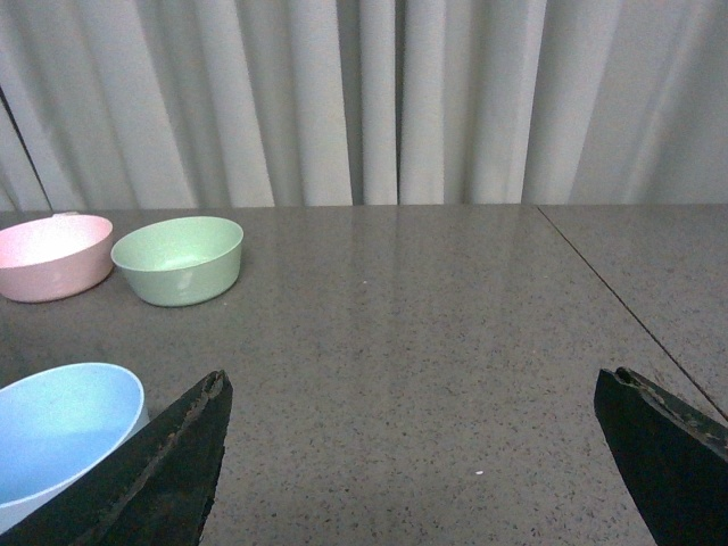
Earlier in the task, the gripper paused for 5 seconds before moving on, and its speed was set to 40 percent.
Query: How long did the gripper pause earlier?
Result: The gripper paused for 5 seconds.
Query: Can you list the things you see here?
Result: Three pastel cups, a table, a curtain, gripper fingers
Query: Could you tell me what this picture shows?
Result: A gripper's two dark fingers reach over a speckled grey-brown table with pink, green and blue cups on the left and a pale curtain behind.
Query: Which one is more distant from the lens: the blue cup at pixel (57, 427) or the point at (655, 439)?
Result: blue cup at pixel (57, 427)
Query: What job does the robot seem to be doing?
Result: Possibly picking up or sorting cups
Query: What's the depth to the point at (478, 181), in mm? Leave out the unit.
Result: 628
